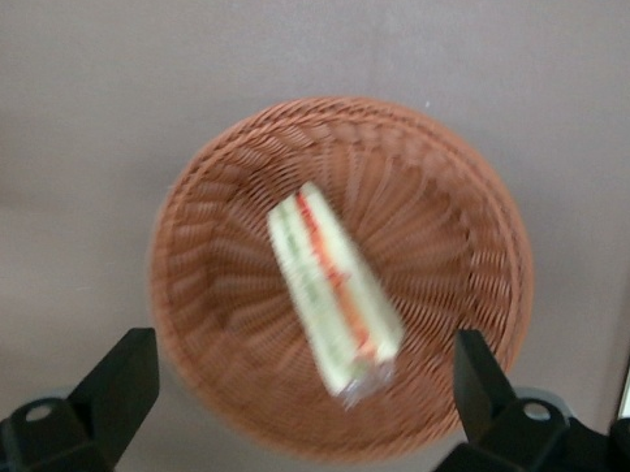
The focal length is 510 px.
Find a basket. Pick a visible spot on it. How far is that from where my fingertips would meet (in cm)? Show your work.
Where the fingertips would meet: pixel (309, 337), depth ≈ 16.3 cm
Basket: pixel (448, 260), depth ≈ 41.7 cm
Forward = object depth - fingertip depth = 41.7 - 16.3 = 25.4 cm
Right of the fingertips ≈ 9.6 cm
Down from the fingertips ≈ 1.8 cm
Straight-line distance = √(forward² + right² + down²) = √(25.4² + 9.6² + 1.8²) = 27.2 cm
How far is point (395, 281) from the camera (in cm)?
42.3
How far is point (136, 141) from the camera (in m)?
0.427
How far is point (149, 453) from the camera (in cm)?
46.7
